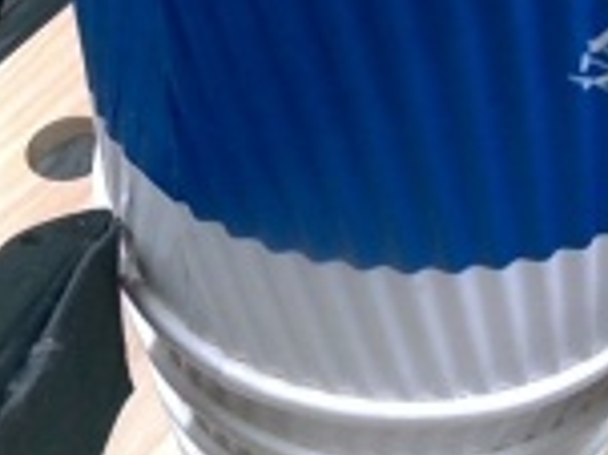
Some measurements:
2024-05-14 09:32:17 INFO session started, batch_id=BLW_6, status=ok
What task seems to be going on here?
A gripper seems to be handling or reaching for a ridged, cup-like object.
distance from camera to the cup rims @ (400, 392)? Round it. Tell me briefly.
8 cm, roughly.
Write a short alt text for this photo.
Close-up of a ridged blue and white cup-like object beside a dark gripper finger, with light wood behind.
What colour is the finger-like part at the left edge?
It is a dark grey or black colour.
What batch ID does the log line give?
BLW_6
